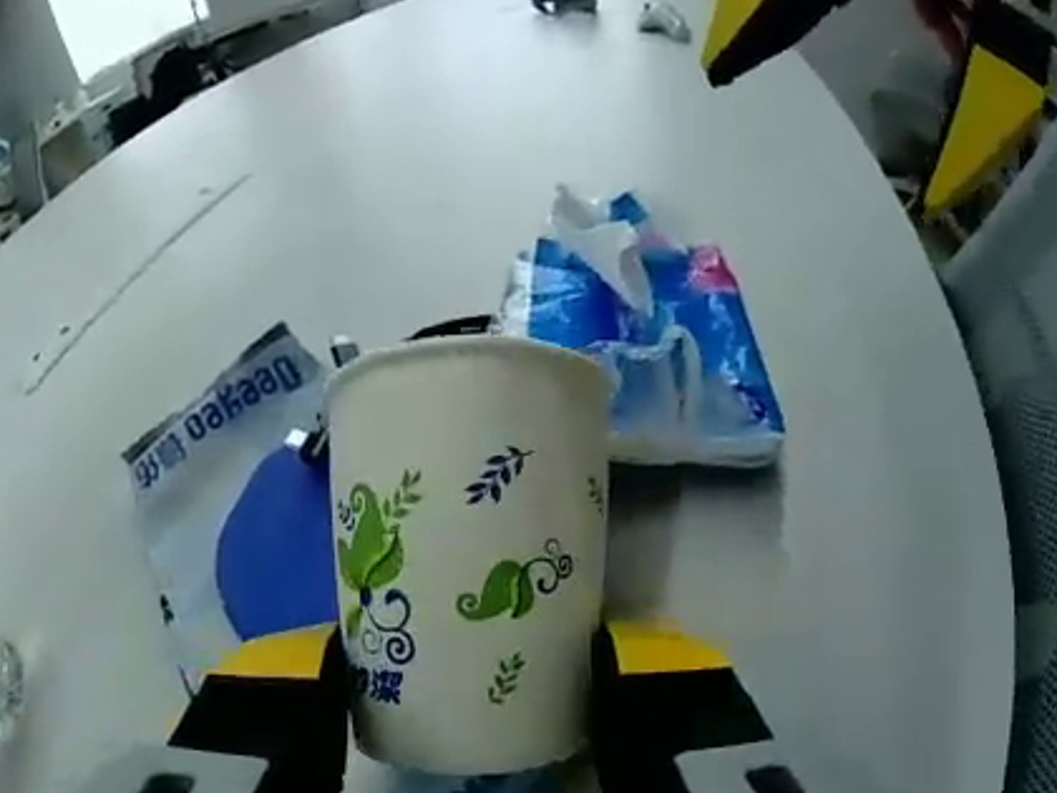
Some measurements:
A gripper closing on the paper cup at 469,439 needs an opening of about 5.3 centimetres.
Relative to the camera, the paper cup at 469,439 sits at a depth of 9.3 centimetres.
